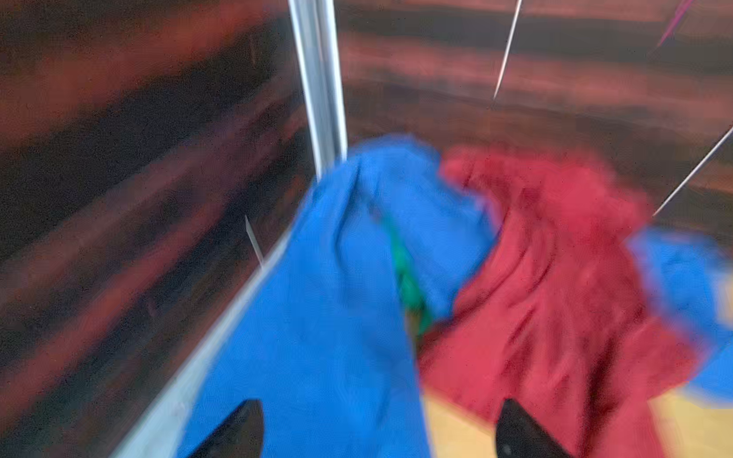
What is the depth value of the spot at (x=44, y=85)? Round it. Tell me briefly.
Approximately 18cm.
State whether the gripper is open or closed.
Open
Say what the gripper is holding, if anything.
Nothing visible
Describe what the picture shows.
A blurry view of blue and red cloths, with a bit of green between them, piled on a yellowish surface against dark walls with reddish stripes, with two dark gripper tips at the bottom edge.
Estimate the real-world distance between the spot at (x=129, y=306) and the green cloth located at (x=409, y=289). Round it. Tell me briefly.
Around 26cm, point to point.
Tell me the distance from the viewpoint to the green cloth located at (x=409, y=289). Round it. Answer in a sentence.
The green cloth located at (x=409, y=289) sits about 32cm away.
